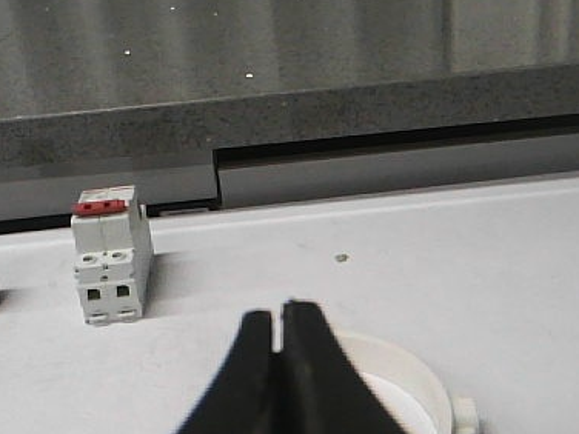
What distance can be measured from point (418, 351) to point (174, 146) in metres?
0.243

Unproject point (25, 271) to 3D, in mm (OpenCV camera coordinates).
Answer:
(-189, 39, 546)

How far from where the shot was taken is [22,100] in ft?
1.919

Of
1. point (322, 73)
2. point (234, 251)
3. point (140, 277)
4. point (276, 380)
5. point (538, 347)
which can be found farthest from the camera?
point (322, 73)

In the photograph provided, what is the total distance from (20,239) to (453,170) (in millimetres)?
344

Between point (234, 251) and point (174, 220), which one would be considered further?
point (174, 220)

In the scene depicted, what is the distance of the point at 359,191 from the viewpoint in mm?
609

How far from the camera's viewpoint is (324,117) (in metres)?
0.562

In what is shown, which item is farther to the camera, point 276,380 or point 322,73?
point 322,73

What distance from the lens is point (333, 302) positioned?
0.479 metres

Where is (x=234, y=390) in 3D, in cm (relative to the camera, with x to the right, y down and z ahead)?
(-0.6, 2.0, 8.9)

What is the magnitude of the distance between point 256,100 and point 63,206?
177 millimetres

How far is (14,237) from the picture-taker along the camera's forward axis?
0.593 metres

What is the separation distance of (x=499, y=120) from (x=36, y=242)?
0.366 metres

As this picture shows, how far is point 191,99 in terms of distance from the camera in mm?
556

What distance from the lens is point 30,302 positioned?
510 millimetres

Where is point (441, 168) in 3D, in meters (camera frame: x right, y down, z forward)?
(0.121, -0.039, 0.604)

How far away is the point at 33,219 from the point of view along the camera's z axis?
60.0 centimetres

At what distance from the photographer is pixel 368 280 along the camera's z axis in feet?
1.630

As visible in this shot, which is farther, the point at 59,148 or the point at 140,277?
the point at 59,148

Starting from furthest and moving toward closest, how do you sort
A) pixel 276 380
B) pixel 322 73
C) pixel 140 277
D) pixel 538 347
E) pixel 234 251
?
pixel 322 73 > pixel 234 251 > pixel 140 277 > pixel 538 347 > pixel 276 380

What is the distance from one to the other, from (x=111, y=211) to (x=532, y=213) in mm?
301

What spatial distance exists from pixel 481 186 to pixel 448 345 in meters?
0.205
